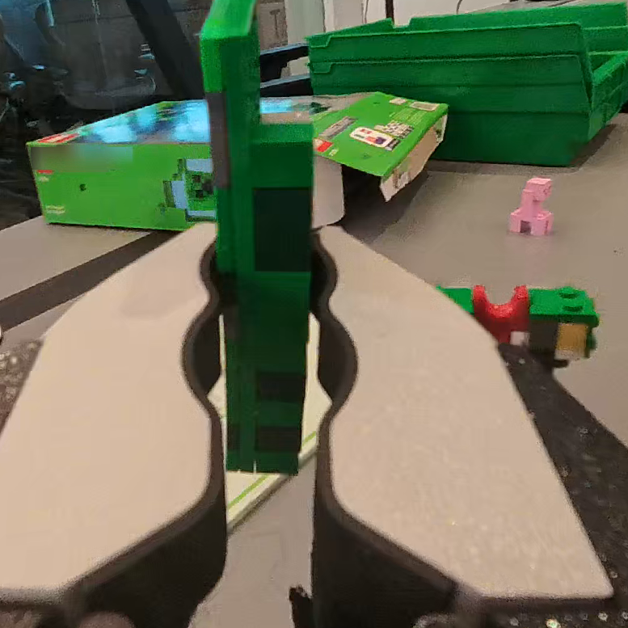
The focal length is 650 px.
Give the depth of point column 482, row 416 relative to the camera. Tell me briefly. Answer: The depth is 0.086 metres.
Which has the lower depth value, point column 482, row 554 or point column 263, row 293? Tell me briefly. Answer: The nearer one is point column 482, row 554.
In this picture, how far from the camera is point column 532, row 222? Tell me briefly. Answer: 0.475 metres from the camera.
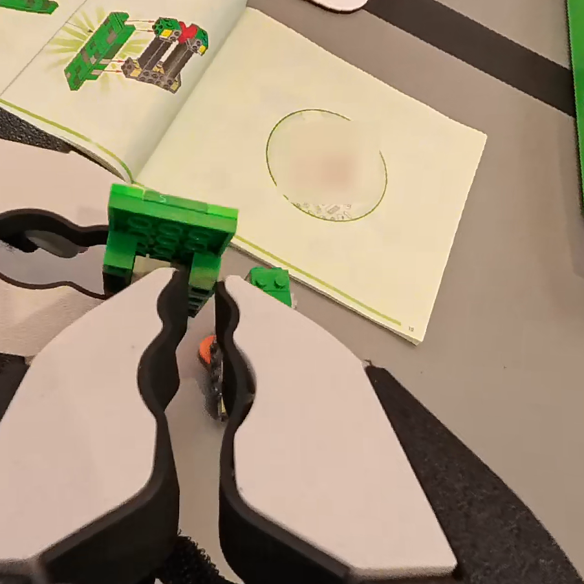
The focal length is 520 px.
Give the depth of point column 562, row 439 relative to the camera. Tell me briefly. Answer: The depth is 0.346 metres.
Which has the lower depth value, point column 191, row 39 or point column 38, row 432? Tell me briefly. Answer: The nearer one is point column 38, row 432.
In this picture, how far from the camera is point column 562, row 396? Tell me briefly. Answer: 0.358 metres from the camera.
